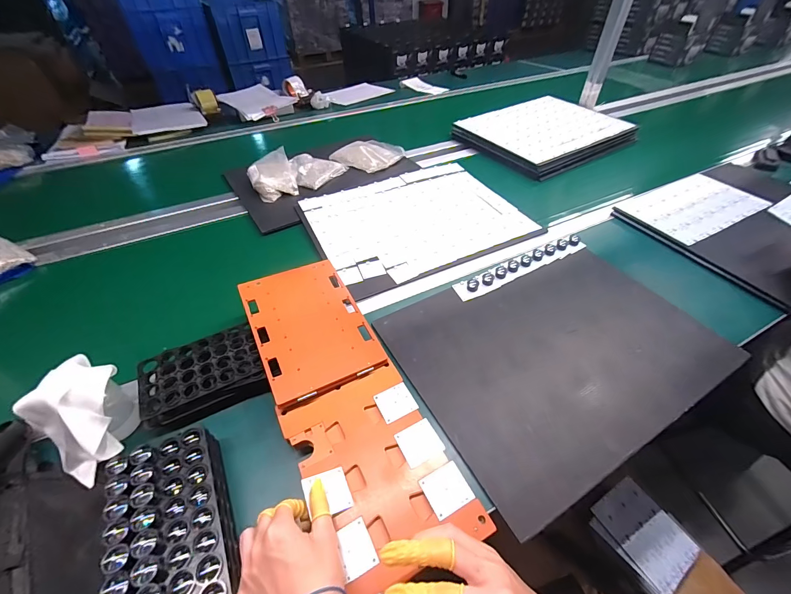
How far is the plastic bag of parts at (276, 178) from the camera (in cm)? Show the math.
Edges: (276, 149), (297, 195)
Actual span ≈ 13.6 cm
Span in pixels = √((297 − 276)² + (195 − 149)²) = 51 px
Focal length ≈ 340 px
Depth = focal length × actual span / span in pixels = 340 × 13.6 / 51 = 90.7 cm
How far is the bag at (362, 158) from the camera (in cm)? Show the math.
Edges: (329, 158), (404, 153)
Actual span ≈ 22.2 cm
Span in pixels = √((404 − 329)² + (158 − 153)²) = 75 px
Depth = focal length × actual span / span in pixels = 340 × 22.2 / 75 = 100.6 cm
